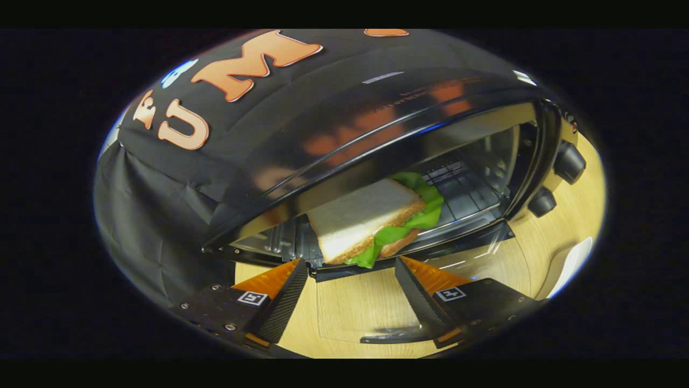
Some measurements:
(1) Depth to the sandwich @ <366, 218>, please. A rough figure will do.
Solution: Roughly 16 centimeters.
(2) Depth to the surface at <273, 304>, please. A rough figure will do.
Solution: Roughly 7 centimeters.
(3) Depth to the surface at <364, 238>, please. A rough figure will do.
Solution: Roughly 15 centimeters.
